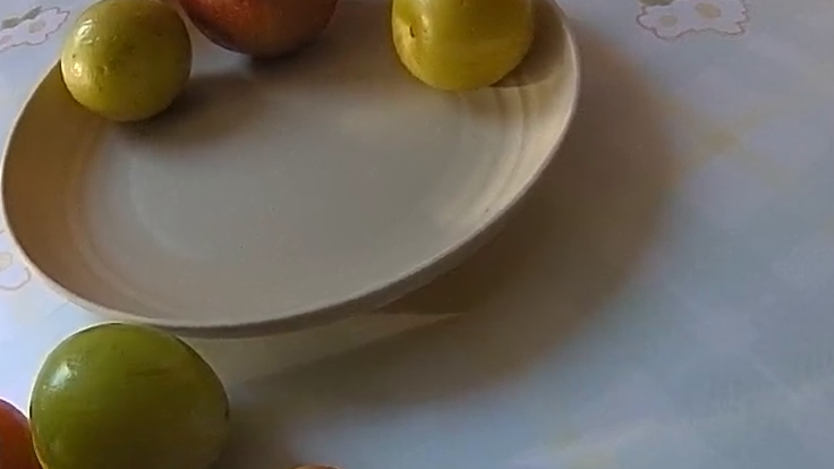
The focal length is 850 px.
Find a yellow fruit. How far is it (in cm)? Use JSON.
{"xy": [462, 14], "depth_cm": 24.9}
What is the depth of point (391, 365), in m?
0.228
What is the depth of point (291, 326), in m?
0.215
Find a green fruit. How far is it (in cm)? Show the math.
Pixel: (129, 412)
Endpoints: (30, 400), (226, 428)
Span in the image = sqrt((226 - 30)^2 + (428 - 400)^2) = 198 px
Actual span: about 4.9 cm
Depth = focal length * actual span / span in the image = 850 * 4.9 / 198 = 21.0 cm
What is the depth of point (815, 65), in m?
0.257
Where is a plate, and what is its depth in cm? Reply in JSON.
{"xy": [312, 188], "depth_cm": 26.9}
